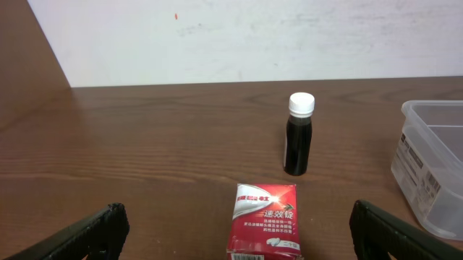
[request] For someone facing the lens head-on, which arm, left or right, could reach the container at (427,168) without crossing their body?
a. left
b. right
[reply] a
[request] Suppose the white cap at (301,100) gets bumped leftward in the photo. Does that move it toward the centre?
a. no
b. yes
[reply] b
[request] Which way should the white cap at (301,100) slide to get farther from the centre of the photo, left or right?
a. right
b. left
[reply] a
